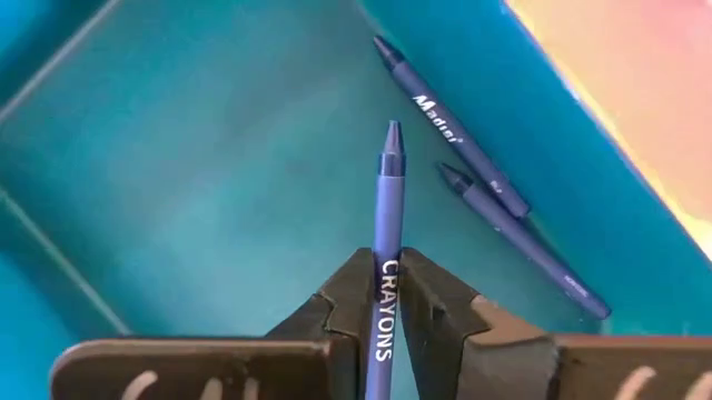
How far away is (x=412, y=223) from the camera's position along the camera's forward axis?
145mm

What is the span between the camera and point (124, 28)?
0.14m

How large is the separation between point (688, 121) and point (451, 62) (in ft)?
0.33

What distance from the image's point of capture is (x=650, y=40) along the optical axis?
13.3cm

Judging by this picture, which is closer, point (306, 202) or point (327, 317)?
point (327, 317)

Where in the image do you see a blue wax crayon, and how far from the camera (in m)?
(387,240), 0.098 m

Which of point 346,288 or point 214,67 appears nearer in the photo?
point 346,288

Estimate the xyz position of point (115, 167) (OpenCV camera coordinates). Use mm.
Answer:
(-103, -15, 151)

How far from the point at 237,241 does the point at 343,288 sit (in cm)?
8.8

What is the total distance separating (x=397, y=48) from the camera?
137mm

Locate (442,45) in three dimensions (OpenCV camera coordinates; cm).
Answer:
(2.5, -4.8, 10.9)

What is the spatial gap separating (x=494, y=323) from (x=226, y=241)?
119 millimetres

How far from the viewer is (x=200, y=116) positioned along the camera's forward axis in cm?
14.6

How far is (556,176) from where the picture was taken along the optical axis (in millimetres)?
106

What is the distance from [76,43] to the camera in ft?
0.48

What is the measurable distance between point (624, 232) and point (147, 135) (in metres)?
0.17

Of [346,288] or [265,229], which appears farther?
[265,229]

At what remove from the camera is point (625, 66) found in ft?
0.44
